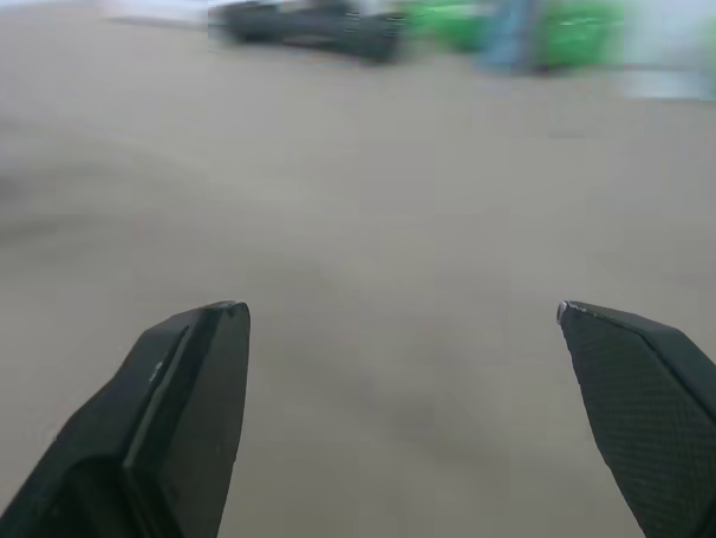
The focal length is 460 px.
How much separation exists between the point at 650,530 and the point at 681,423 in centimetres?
2.0

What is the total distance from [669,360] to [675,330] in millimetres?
11

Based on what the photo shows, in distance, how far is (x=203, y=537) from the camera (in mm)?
65

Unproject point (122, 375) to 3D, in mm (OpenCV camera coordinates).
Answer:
(-33, 15, 65)

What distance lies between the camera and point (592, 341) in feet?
0.291

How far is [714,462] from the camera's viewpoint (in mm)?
58

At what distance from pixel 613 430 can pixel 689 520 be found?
2.0cm

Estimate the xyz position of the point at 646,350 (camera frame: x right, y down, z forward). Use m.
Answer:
(0.045, 0.013, 0.071)

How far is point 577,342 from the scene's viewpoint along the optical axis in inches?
3.77

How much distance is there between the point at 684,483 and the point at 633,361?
1.9cm

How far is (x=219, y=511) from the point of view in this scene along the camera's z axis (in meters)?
0.072

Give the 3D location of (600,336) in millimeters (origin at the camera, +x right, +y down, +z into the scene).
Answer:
(45, 12, 85)

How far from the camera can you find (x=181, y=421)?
61mm

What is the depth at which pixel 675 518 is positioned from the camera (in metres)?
0.064

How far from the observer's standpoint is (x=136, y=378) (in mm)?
64

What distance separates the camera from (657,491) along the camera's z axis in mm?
68
